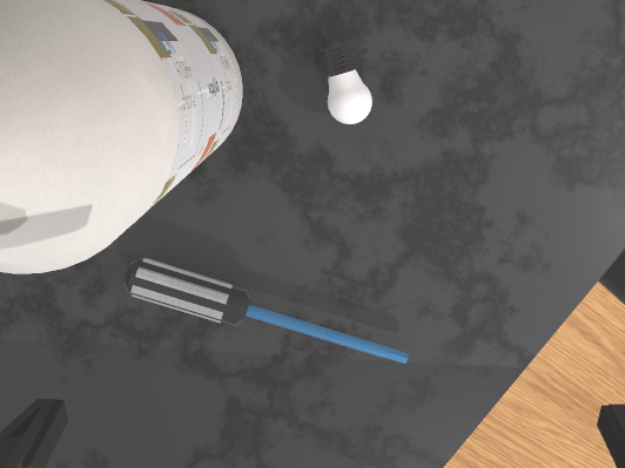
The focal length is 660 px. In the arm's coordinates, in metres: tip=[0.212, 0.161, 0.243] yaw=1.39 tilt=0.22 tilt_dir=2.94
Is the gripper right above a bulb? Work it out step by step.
Bulb: pixel (345, 88)
Going straight down, the gripper lands at: (332, 186)
Error right in the picture ≈ 0.006 m
Error up in the picture ≈ 0.046 m
Picture right, in the arm's axes = (cos(yaw), sin(yaw)) = (cos(1.39), sin(1.39)) = (0.180, 0.984)
Picture up, in the arm's axes = (-sin(yaw), cos(yaw)) = (-0.984, 0.180)
Move = error right × picture right + error up × picture up = 0.006 × (0.180, 0.984) + 0.046 × (-0.984, 0.180) = (-0.044, 0.014) m
Goal = tip + move = (0.212, 0.161) + (-0.044, 0.014) = (0.168, 0.175) m
Distance to move = √((-0.044)² + 0.014²) = 0.046 m
Lined up (within 0.02 m)? 0.046 ≥ 0.02, so no
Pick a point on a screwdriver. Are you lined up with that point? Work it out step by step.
Screwdriver: pixel (227, 304)
Going straight down, the gripper lands at: (332, 186)
Error right in the picture ≈ -0.047 m
Error up in the picture ≈ -0.051 m
Picture right, in the arm's axes = (cos(yaw), sin(yaw)) = (cos(1.39), sin(1.39)) = (0.180, 0.984)
Picture up, in the arm's axes = (-sin(yaw), cos(yaw)) = (-0.984, 0.180)
Move = error right × picture right + error up × picture up = -0.047 × (0.180, 0.984) + (-0.051) × (-0.984, 0.180) = (0.042, -0.055) m
Goal = tip + move = (0.212, 0.161) + (0.042, -0.055) = (0.254, 0.106) m
Distance to move = √(0.042² + (-0.055)²) = 0.069 m
Lined up (within 0.02 m)? 0.069 ≥ 0.02, so no
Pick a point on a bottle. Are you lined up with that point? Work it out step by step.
Bottle: pixel (53, 115)
Going straight down, the gripper lands at: (332, 186)
Error right in the picture ≈ -0.053 m
Error up in the picture ≈ 0.050 m
Picture right, in the arm's axes = (cos(yaw), sin(yaw)) = (cos(1.39), sin(1.39)) = (0.180, 0.984)
Picture up, in the arm's axes = (-sin(yaw), cos(yaw)) = (-0.984, 0.180)
Move = error right × picture right + error up × picture up = -0.053 × (0.180, 0.984) + 0.050 × (-0.984, 0.180) = (-0.059, -0.043) m
Goal = tip + move = (0.212, 0.161) + (-0.059, -0.043) = (0.153, 0.118) m
Distance to move = √((-0.059)² + (-0.043)²) = 0.073 m
Lined up (within 0.02 m)? 0.073 ≥ 0.02, so no
